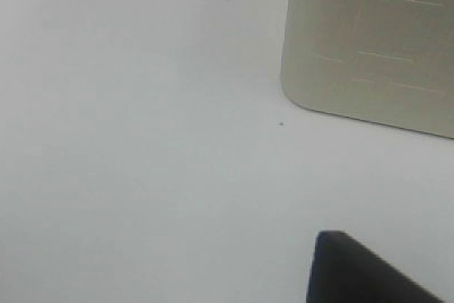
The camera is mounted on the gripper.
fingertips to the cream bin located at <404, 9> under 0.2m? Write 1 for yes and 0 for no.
0
